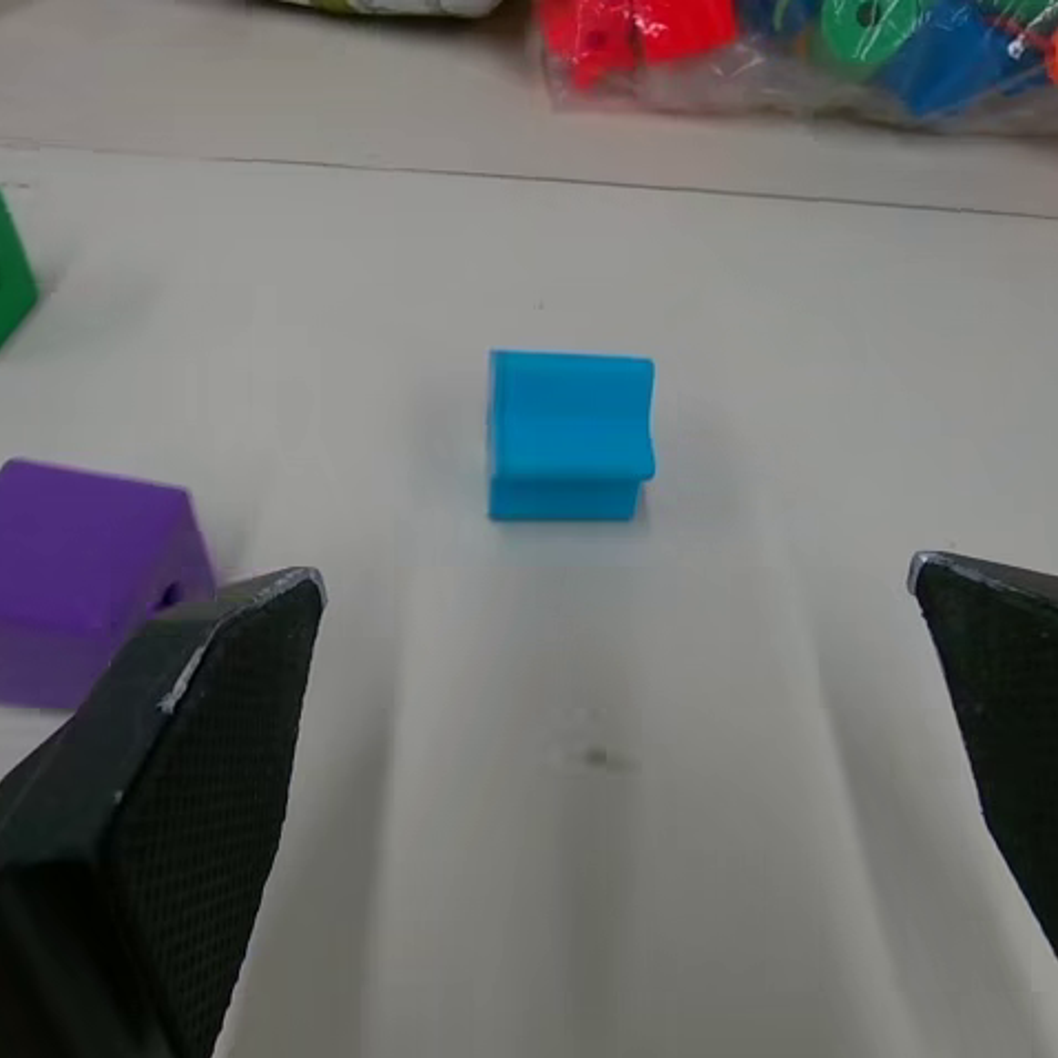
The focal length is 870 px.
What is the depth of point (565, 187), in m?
0.253
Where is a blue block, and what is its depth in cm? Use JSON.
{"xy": [569, 434], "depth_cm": 15.5}
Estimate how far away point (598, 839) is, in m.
0.125
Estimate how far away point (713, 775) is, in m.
0.133
